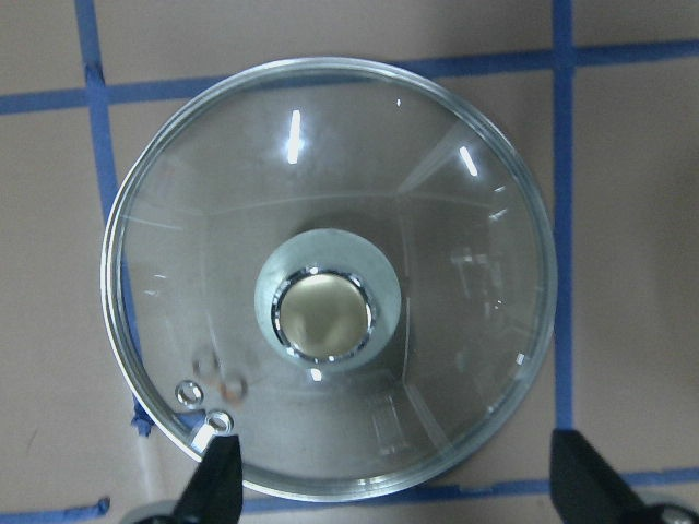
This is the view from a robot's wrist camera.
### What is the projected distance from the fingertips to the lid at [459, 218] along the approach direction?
12.4 centimeters

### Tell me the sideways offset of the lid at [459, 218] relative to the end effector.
right 4.6 centimeters

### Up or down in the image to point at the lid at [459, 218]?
up

